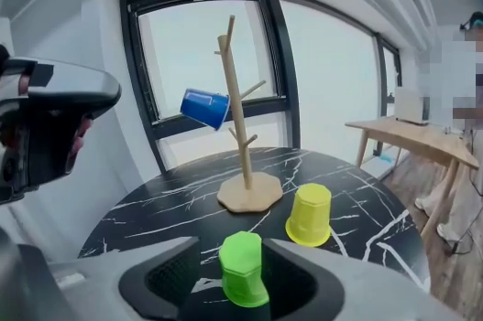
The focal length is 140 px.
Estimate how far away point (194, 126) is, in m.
0.777
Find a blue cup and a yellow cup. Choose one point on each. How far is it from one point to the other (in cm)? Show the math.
Blue cup: pixel (204, 107), depth ≈ 22.1 cm
Yellow cup: pixel (310, 214), depth ≈ 16.3 cm
Gap across the image ≈ 22.3 cm
Depth gap = 22.1 − 16.3 = 5.8 cm
Total distance = √(gap across the image² + depth gap²) = √(22.3² + 5.8²) = 23.0 cm
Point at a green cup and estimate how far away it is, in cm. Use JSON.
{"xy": [243, 267], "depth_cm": 10.8}
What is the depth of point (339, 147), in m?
1.210
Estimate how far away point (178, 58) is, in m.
0.661
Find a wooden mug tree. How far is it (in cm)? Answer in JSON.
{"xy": [241, 117], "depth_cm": 26.0}
